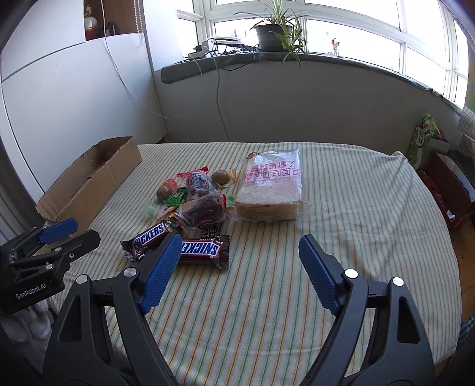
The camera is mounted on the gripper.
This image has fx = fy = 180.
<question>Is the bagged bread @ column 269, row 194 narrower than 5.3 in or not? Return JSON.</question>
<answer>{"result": true}</answer>
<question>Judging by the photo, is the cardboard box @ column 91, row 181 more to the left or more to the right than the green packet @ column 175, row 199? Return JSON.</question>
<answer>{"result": "left"}</answer>
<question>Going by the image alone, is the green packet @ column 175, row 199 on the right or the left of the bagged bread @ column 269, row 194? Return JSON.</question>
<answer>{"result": "left"}</answer>
